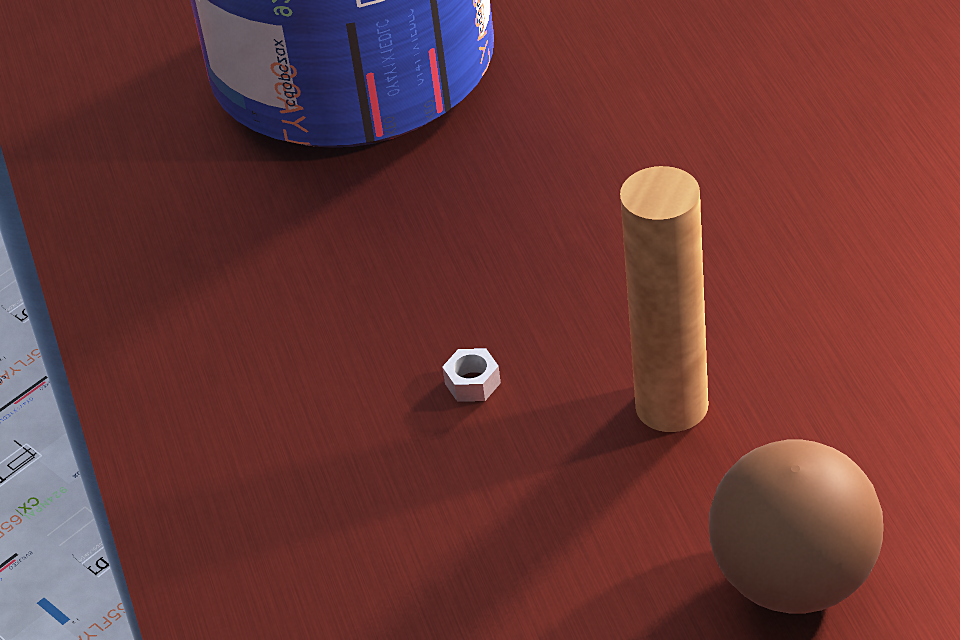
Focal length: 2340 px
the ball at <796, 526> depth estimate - 527 millimetres
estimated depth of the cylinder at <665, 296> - 564 millimetres
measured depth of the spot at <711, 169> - 668 millimetres
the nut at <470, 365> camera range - 618 millimetres
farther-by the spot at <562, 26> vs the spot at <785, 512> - 193 millimetres
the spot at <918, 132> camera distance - 671 millimetres
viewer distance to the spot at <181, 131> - 703 millimetres
